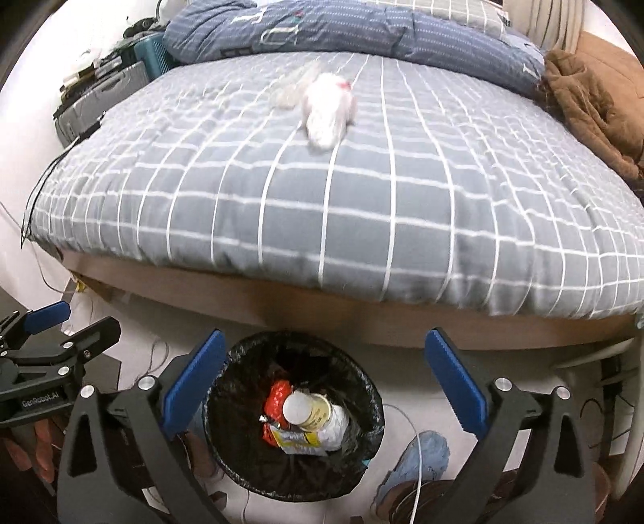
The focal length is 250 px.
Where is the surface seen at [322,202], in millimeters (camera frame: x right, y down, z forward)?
(-4, -44, 179)

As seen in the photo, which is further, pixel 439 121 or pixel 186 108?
pixel 186 108

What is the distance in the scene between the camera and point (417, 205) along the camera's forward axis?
6.87 inches

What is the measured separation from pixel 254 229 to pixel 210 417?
32.7cm

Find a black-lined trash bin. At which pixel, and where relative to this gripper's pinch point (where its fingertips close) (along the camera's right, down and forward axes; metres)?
[226,451], offset (-0.165, 0.265, 0.159)

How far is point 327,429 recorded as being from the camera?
1.328 feet

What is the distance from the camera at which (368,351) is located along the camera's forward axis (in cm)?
60.2

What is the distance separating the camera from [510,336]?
0.971 feet

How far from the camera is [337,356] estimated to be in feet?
1.203

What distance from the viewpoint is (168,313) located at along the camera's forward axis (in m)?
0.672

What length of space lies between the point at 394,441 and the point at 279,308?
466 mm

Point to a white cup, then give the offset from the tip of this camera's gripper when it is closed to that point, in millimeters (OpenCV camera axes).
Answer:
(307, 407), offset (-39, 231, 274)

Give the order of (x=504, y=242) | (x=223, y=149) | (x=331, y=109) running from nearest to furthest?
1. (x=504, y=242)
2. (x=331, y=109)
3. (x=223, y=149)

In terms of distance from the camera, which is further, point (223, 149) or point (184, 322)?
point (184, 322)

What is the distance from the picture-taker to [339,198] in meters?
0.178

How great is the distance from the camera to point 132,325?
0.645 metres

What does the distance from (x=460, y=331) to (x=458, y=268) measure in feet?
0.526

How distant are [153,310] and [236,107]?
0.707 metres

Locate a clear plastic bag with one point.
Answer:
[290,88]

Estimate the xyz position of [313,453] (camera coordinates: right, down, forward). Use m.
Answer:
(-0.030, 0.387, 0.396)
